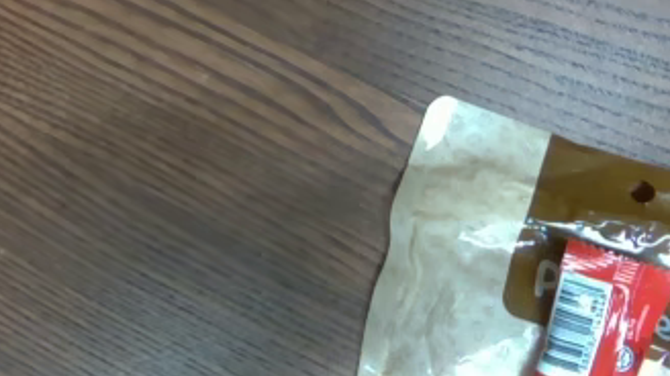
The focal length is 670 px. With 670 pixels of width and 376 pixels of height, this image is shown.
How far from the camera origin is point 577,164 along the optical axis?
0.763ft

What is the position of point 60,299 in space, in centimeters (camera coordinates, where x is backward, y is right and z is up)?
(-25.5, -10.4, -4.2)

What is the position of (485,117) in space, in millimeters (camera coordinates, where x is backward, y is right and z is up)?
(-235, 53, 25)

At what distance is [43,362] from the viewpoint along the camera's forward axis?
0.850 ft

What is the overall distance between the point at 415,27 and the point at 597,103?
0.07 m

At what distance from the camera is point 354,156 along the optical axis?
240 millimetres

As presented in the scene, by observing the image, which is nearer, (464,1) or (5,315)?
(464,1)

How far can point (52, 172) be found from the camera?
24.8 cm

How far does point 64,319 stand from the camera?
0.840ft

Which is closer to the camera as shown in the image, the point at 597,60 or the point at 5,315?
the point at 597,60

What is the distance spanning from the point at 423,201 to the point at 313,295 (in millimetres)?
53

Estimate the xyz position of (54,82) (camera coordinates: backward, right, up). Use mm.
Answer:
(-243, -104, 39)

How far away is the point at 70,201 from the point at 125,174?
0.02 m

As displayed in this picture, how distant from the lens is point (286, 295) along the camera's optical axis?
24.9 centimetres

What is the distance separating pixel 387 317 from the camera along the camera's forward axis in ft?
0.81

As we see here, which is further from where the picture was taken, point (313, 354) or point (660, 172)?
point (313, 354)

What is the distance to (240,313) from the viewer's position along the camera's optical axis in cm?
25.1

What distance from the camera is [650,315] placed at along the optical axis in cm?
20.5

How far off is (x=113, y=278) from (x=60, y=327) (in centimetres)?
2.9

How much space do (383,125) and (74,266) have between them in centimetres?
12.8

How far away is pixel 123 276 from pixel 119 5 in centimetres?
10.1
